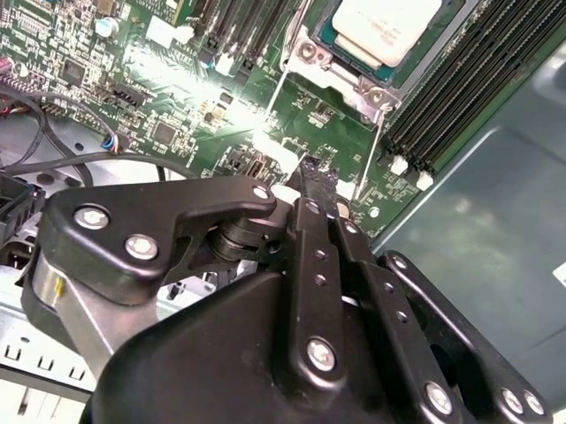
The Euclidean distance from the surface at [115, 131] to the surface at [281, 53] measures 11cm.
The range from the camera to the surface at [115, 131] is 22cm.
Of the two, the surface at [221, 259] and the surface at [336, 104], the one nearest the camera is the surface at [221, 259].
